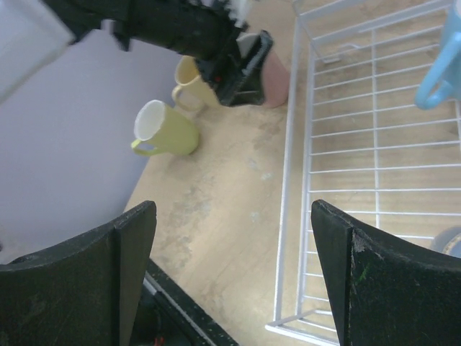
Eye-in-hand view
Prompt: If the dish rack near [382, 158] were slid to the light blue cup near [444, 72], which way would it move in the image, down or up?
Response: up

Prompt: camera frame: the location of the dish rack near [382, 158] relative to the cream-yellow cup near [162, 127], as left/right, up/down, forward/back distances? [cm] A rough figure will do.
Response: 33 right / 6 down / 12 back

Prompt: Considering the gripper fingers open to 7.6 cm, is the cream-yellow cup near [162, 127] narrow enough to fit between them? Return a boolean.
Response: false

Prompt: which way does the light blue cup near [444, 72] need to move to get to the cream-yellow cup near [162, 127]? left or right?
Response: left

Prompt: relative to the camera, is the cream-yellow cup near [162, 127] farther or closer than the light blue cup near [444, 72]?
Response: farther

